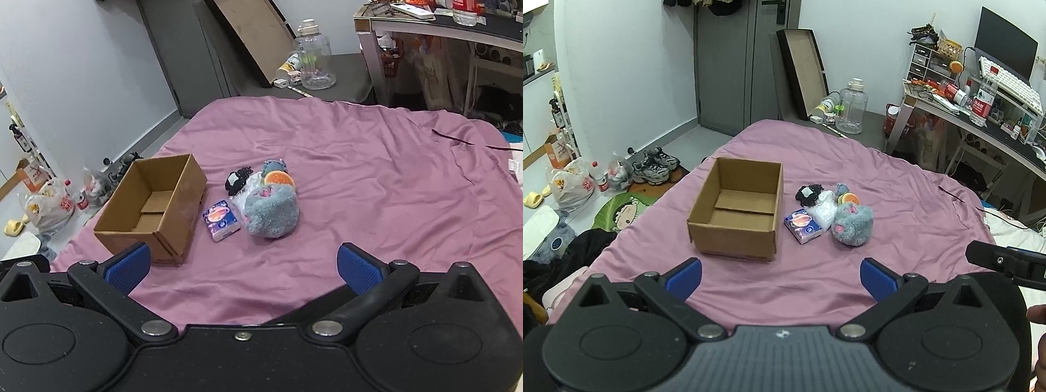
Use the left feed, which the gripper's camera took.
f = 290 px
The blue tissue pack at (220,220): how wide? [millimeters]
Maybe 51 millimetres.

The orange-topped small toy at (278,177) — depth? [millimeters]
Roughly 497 millimetres from the viewpoint.

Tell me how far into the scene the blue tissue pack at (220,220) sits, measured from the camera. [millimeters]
Roughly 493 millimetres from the viewpoint.

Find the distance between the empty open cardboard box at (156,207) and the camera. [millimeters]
Its depth is about 590 millimetres.

